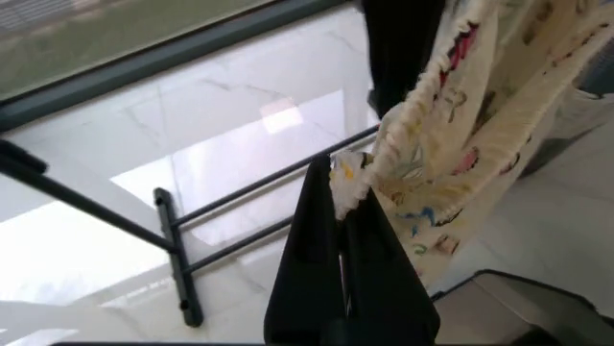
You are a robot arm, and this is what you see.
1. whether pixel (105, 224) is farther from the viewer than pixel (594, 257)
Yes.
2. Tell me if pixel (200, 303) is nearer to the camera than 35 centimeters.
No.
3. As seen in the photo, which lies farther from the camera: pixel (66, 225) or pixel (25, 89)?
Pixel (25, 89).
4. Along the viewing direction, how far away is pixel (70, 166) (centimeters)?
99.0 centimeters.
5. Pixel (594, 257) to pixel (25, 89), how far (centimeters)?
170.4 centimeters.
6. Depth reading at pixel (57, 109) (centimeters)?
108.2 centimeters.
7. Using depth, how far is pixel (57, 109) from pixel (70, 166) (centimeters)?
25.2 centimeters.
